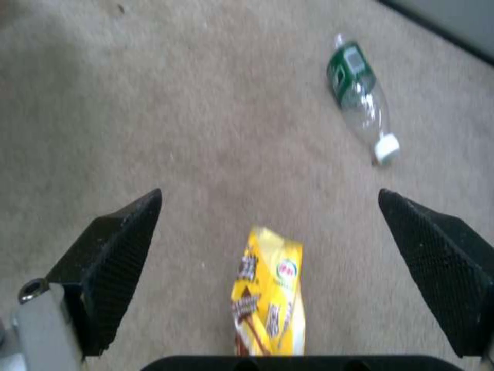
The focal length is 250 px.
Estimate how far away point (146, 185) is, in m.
0.269
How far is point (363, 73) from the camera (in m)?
0.363
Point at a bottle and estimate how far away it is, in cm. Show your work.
Pixel: (357, 90)
Edge pixels: (340, 107), (382, 90)
Apparent size = √((382 − 340)² + (107 − 90)²) = 45 px
Physical size ≈ 6.7 cm
Depth = focal length × physical size / apparent size = 250 × 6.7 / 45 = 37.2 cm
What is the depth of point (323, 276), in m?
0.269
